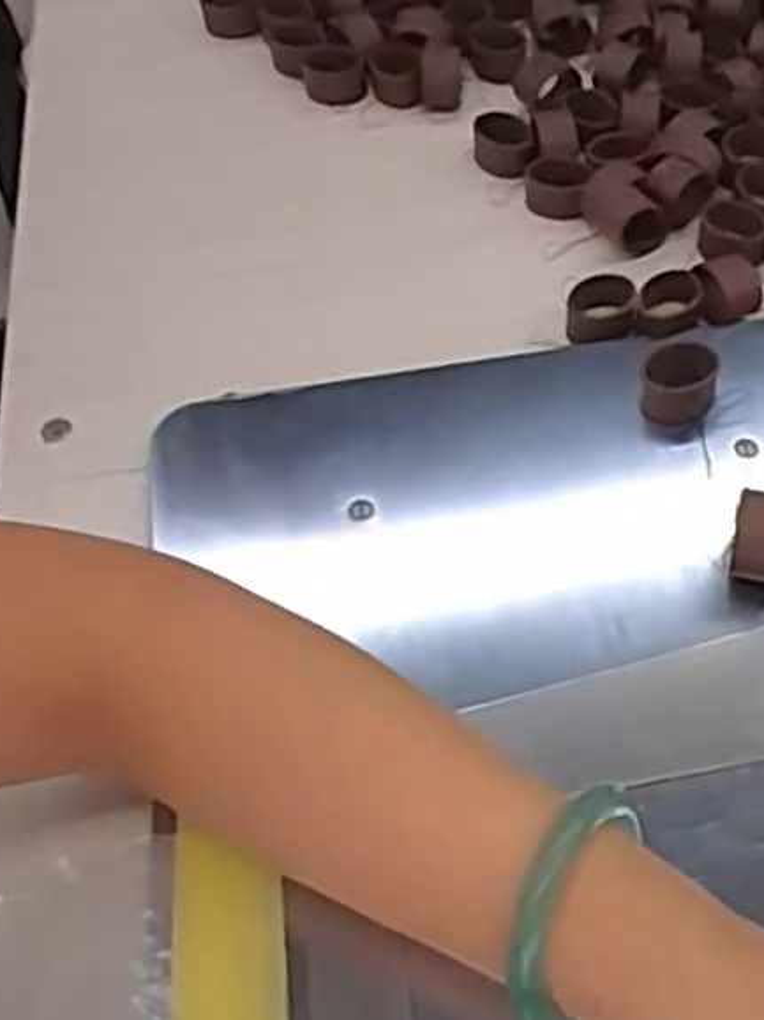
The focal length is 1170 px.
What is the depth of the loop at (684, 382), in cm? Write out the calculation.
Opposite edges: (678, 341), (678, 434)
Actual size ≈ 3.7 cm
Apparent size = 434 − 341 = 93 px
Depth = focal length × actual size ÷ apparent size = 1170 × 3.7 ÷ 93 = 46.5 cm
